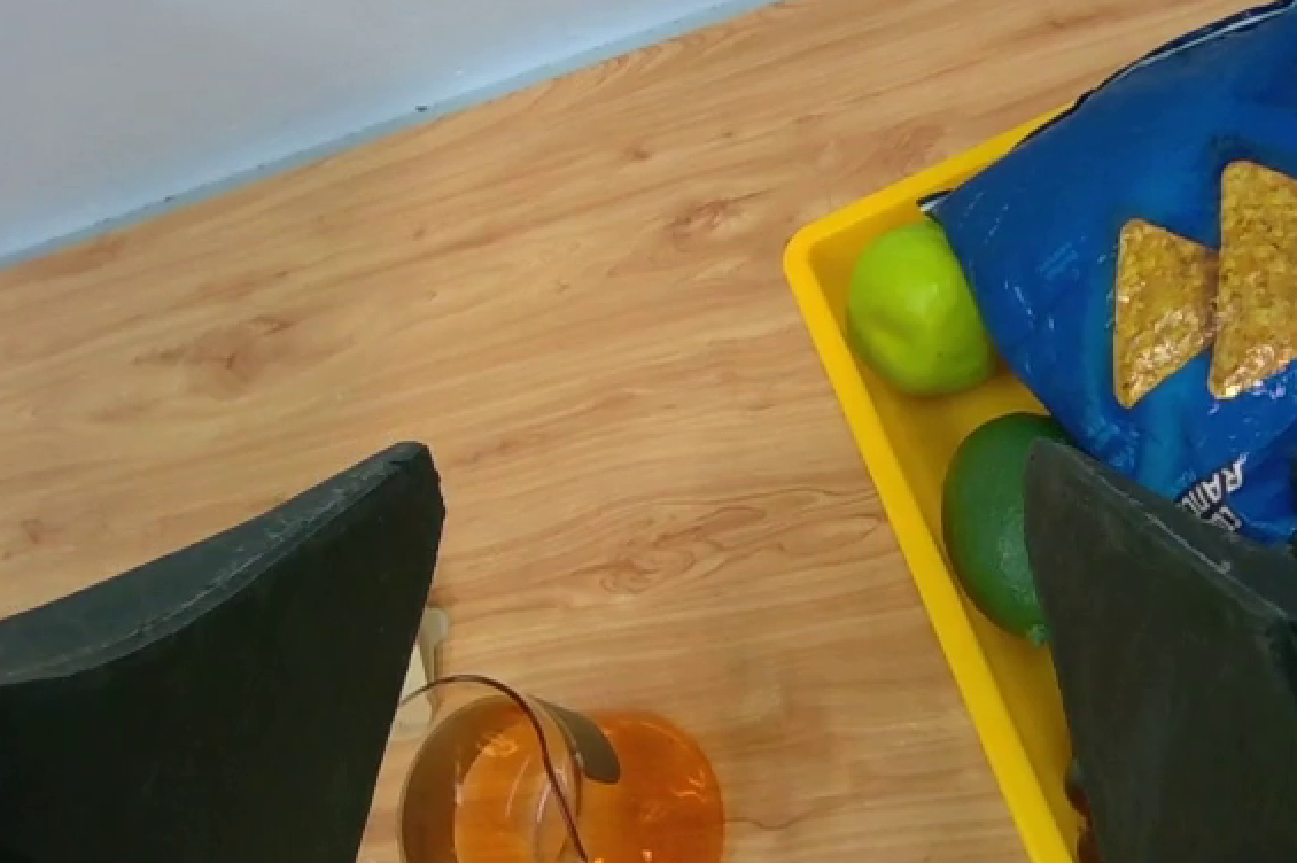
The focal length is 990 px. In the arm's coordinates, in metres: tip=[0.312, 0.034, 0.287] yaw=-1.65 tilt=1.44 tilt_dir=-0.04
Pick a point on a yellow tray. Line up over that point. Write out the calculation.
Yellow tray: at (995, 673)
Where the gripper would land: (962, 757)
Error right in the image ≈ 0.019 m
Error up in the image ≈ 0.021 m
Image right, in the arm's axes = (cos(yaw), sin(yaw)) = (cos(-1.65), sin(-1.65)) = (-0.079, -0.997)
Image up, in the arm's axes = (-sin(yaw), cos(yaw)) = (0.997, -0.079)
Move = error right * image right + error up * image up = 0.019 * (-0.079, -0.997) + 0.021 * (0.997, -0.079) = (0.019, -0.021) m
Goal = tip + move = (0.312, 0.034) + (0.019, -0.021) = (0.331, 0.013) m
Distance to move = sqrt(0.019^2 + (-0.021)^2) = 0.028 m
Lined up before the move (within 0.02 m)? 0.028 >= 0.02, so no
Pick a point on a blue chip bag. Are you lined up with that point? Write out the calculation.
Blue chip bag: at (1279, 322)
Where the gripper would land: (962, 757)
Error right in the image ≈ 0.123 m
Error up in the image ≈ 0.095 m
Image right, in the arm's axes = (cos(yaw), sin(yaw)) = (cos(-1.65), sin(-1.65)) = (-0.079, -0.997)
Image up, in the arm's axes = (-sin(yaw), cos(yaw)) = (0.997, -0.079)
Move = error right * image right + error up * image up = 0.123 * (-0.079, -0.997) + 0.095 * (0.997, -0.079) = (0.085, -0.130) m
Goal = tip + move = (0.312, 0.034) + (0.085, -0.130) = (0.397, -0.096) m
Distance to move = sqrt(0.085^2 + (-0.130)^2) = 0.155 m
Lined up (within 0.02 m)? 0.155 >= 0.02, so no
